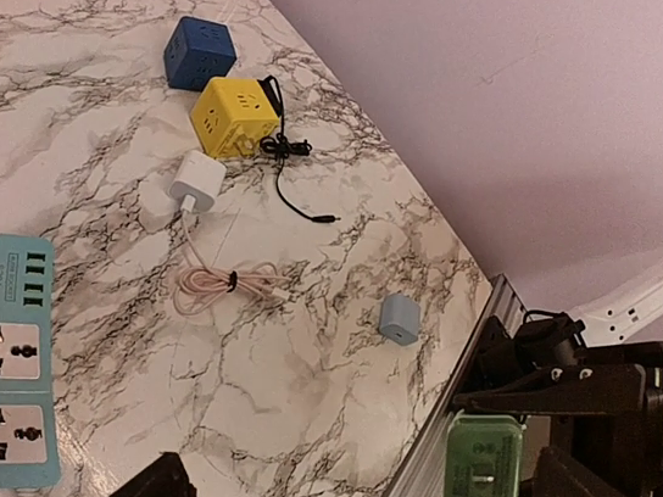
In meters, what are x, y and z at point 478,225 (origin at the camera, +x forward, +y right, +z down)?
(0.657, 0.244, -0.039)

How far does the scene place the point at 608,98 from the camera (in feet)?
1.520

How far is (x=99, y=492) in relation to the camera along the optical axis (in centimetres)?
20.6

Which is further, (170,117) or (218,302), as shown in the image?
(170,117)

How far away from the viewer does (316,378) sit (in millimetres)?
354

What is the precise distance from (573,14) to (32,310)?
0.676 meters

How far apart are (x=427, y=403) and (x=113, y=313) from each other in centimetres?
32.9

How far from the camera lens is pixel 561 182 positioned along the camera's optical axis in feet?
1.813

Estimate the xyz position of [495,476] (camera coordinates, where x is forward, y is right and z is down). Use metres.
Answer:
(0.115, 0.054, 0.076)

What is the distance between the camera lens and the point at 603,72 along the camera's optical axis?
0.453 meters

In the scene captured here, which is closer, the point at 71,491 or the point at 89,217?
the point at 71,491

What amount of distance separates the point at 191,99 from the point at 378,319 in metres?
0.317

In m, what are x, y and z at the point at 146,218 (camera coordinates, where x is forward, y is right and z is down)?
(0.325, -0.156, -0.026)

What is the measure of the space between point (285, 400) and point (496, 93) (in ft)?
1.683

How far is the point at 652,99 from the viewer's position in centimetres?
42.5

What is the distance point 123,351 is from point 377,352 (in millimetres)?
250

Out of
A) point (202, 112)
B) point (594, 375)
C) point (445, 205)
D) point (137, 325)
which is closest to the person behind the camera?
point (594, 375)

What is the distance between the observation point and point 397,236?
533 millimetres

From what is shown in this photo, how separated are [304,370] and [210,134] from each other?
241 mm

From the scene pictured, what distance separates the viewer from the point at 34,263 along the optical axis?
0.223 meters

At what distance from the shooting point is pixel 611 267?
1.818 feet

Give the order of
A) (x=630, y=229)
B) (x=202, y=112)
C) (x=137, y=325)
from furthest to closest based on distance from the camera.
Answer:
(x=630, y=229) → (x=202, y=112) → (x=137, y=325)

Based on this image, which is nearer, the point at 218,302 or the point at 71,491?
the point at 71,491
